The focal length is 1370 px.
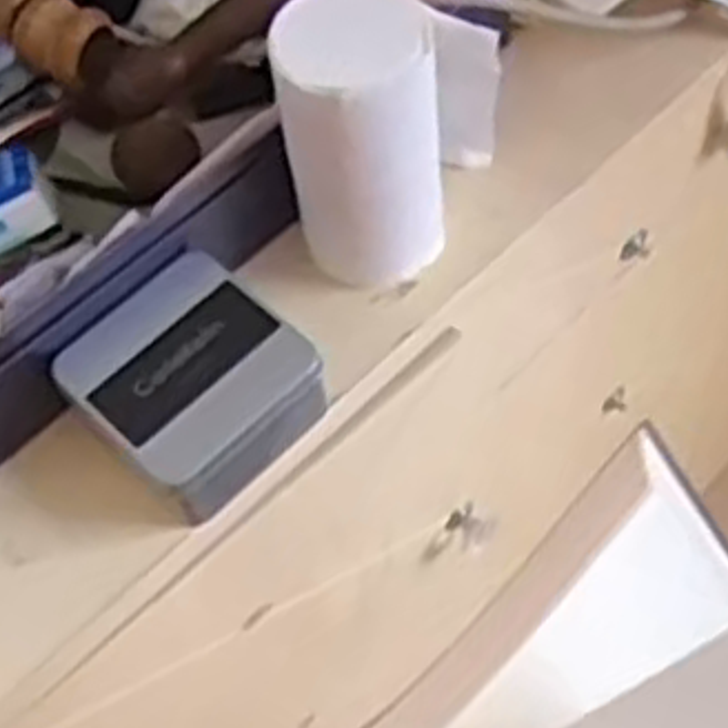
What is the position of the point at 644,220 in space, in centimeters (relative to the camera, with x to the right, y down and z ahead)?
(33.8, -17.2, 162.9)

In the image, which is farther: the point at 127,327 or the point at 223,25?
the point at 223,25

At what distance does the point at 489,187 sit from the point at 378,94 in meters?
0.169

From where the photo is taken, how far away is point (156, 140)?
0.664m

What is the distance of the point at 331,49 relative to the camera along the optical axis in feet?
1.758

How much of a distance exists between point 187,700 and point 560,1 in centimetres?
46.3

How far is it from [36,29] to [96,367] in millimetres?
177

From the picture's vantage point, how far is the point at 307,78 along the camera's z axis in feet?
1.745

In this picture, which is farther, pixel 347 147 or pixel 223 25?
pixel 223 25

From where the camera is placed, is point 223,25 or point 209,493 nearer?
point 209,493

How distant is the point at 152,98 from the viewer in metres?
0.670

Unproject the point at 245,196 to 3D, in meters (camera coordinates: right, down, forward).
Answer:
(-0.053, -0.075, 0.616)

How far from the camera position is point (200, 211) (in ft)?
2.037

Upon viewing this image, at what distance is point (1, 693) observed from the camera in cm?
57.5

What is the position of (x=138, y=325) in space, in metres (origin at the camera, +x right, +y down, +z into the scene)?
(-0.097, -0.017, 0.605)

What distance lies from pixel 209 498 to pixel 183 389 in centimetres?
5.0

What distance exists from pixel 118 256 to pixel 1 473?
111 mm

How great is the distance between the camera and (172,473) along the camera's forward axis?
0.572 meters

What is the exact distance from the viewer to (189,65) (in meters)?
0.666

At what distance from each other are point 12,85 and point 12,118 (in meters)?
0.020

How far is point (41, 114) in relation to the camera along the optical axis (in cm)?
71.1
